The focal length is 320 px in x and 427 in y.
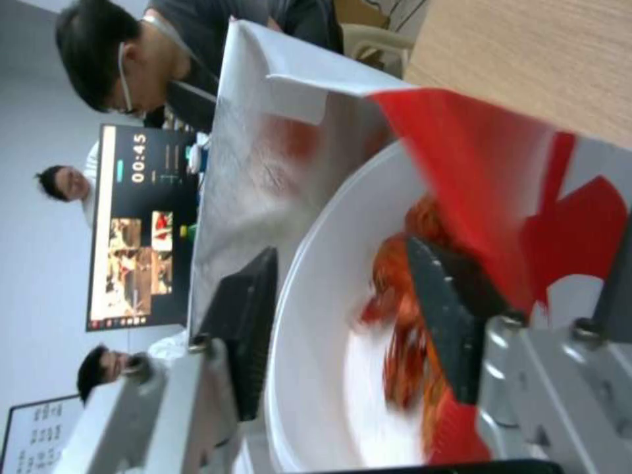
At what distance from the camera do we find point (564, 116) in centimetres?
30.8

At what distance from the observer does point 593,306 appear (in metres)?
0.286

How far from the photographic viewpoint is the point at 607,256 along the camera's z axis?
0.915 ft

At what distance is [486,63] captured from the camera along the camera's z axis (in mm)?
375

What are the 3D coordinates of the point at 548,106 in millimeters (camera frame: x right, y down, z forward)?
(233, -99, 319)

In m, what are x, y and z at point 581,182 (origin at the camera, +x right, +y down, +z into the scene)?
(0.220, -0.035, 0.264)

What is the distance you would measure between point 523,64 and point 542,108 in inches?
1.74

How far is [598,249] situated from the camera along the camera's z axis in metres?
0.280

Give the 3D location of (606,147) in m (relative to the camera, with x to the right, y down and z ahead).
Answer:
(0.251, -0.059, 0.275)

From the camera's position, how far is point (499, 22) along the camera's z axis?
1.189ft

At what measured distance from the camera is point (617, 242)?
0.275 metres

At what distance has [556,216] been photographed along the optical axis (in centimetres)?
26.9

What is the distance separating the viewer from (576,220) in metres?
0.277
